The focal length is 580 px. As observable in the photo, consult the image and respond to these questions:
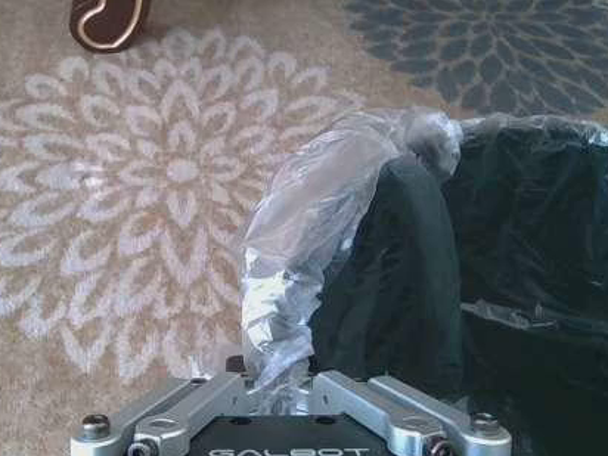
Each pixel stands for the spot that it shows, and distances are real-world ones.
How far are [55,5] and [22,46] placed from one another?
0.283ft

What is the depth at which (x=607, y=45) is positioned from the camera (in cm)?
80.6

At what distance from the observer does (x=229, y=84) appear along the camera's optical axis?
666mm

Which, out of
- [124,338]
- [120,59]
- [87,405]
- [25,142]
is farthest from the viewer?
[120,59]

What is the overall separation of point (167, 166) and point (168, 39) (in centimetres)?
20.1

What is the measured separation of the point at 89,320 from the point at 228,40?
39.6 cm

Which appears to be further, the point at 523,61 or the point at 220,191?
the point at 523,61

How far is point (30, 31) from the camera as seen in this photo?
2.203 ft

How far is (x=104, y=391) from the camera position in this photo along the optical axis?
0.448m

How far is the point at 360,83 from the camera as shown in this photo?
69.8cm

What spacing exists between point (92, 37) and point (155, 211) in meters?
0.248

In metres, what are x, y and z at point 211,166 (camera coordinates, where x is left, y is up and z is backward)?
(0.096, 0.064, -0.595)

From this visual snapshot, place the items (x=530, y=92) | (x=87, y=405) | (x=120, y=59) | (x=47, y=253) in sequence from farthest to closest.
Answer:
1. (x=530, y=92)
2. (x=120, y=59)
3. (x=47, y=253)
4. (x=87, y=405)

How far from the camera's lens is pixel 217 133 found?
622 millimetres

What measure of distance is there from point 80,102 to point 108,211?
154 millimetres

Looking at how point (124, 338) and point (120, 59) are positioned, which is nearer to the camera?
point (124, 338)

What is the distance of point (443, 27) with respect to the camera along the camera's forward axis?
78.1 centimetres

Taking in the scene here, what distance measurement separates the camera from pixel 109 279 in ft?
1.654

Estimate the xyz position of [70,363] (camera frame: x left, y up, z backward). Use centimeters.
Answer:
(19.0, -11.1, -45.6)

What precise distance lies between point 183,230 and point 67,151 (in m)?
0.156

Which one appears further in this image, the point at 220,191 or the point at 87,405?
the point at 220,191

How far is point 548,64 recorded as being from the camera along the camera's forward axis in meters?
0.766

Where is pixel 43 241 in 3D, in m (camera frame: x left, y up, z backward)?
(0.241, -0.012, -0.515)
